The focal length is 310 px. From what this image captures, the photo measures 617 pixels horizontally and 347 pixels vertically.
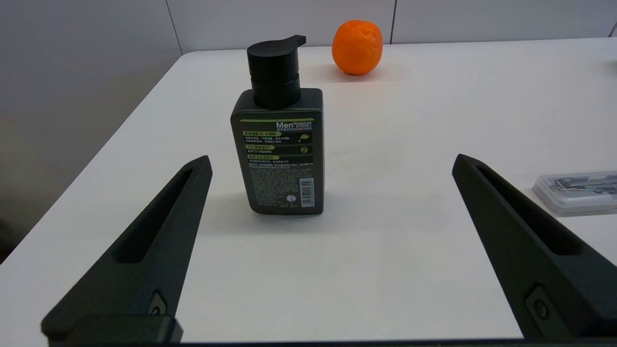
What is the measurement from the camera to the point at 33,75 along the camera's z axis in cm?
61.3

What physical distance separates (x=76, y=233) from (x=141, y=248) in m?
0.24

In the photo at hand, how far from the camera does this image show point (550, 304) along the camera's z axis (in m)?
0.07

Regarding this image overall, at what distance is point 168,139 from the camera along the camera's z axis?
371 millimetres

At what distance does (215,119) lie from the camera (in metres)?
0.40

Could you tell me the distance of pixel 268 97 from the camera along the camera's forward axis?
204 mm

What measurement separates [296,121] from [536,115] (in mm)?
337

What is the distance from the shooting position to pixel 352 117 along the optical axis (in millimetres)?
393

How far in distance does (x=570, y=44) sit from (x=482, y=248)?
0.55 metres

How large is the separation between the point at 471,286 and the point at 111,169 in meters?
0.36

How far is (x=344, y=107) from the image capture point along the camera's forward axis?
1.354ft

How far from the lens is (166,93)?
0.46 metres

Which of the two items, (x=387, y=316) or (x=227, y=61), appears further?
(x=227, y=61)

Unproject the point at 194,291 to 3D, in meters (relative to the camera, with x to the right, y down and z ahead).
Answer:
(-0.085, 0.082, 0.222)

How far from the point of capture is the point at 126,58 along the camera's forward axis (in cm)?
59.0

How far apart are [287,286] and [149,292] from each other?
0.16 meters

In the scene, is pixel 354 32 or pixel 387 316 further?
pixel 354 32

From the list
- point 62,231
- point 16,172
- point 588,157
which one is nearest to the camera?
point 62,231

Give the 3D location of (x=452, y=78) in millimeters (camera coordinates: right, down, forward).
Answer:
(210, -150, 466)

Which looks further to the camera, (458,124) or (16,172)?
(16,172)

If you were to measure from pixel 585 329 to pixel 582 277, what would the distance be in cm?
1.1

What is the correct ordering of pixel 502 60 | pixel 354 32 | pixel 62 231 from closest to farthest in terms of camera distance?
pixel 62 231, pixel 354 32, pixel 502 60

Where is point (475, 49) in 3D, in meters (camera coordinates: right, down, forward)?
(0.291, -0.231, 0.554)
